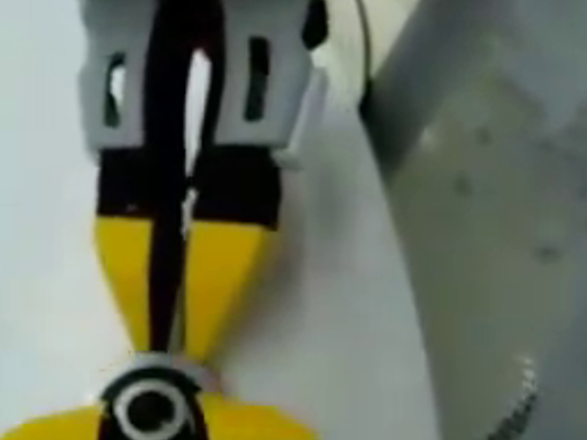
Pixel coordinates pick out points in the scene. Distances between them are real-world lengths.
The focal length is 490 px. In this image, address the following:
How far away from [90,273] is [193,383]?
0.07 meters

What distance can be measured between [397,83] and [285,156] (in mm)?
158

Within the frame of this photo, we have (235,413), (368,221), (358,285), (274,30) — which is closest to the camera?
(235,413)

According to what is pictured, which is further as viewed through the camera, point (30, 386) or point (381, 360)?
point (381, 360)

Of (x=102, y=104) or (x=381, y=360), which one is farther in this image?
(x=381, y=360)

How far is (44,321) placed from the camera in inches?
6.00

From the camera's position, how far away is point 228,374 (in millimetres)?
152

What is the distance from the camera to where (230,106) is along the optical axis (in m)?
0.13

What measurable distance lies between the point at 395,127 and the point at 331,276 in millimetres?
121

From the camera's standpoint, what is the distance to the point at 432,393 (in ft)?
0.52

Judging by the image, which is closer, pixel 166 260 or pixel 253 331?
pixel 166 260

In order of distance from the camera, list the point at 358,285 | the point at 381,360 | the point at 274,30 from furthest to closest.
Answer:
the point at 358,285 > the point at 381,360 > the point at 274,30

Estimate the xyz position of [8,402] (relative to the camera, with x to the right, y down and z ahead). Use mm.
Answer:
(-86, 61, 129)

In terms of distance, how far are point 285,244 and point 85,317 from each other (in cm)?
8.3

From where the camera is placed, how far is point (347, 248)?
199 millimetres

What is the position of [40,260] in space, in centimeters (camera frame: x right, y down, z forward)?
(-9.7, 1.7, 17.1)

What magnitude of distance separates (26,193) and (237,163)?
0.397 ft

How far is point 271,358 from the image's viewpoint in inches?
6.27

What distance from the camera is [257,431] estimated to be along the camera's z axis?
9.6 cm

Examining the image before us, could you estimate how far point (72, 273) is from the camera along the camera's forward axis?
17.0 cm

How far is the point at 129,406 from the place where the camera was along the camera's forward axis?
0.393ft

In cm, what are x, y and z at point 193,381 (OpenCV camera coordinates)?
(-2.6, 4.6, 13.1)

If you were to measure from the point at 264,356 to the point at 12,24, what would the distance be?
1.152ft
